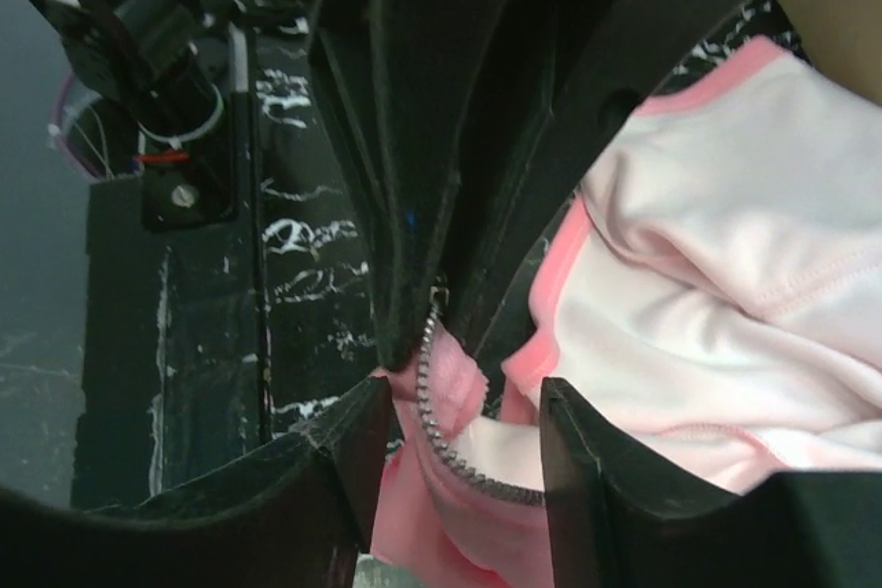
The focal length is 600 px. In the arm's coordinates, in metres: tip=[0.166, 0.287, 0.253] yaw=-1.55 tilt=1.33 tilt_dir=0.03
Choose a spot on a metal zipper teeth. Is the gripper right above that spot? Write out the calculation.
Metal zipper teeth: at (436, 439)
Going straight down, the gripper lands at: (460, 389)
Gap right in the image: about -0.004 m
Gap up in the image: about -0.014 m
Image right, in the arm's axes = (cos(yaw), sin(yaw)) = (cos(-1.55), sin(-1.55)) = (0.021, -1.000)
Image up, in the arm's axes = (-sin(yaw), cos(yaw)) = (1.000, 0.021)
Move = gap right * image right + gap up * image up = -0.004 * (0.021, -1.000) + (-0.014) * (1.000, 0.021) = (-0.014, 0.004) m
New position = tip + move = (0.166, 0.287) + (-0.014, 0.004) = (0.152, 0.291) m
Length of the move = sqrt((-0.014)^2 + 0.004^2) = 0.015 m
Lined up (within 0.02 m)? 0.015 < 0.02, so yes
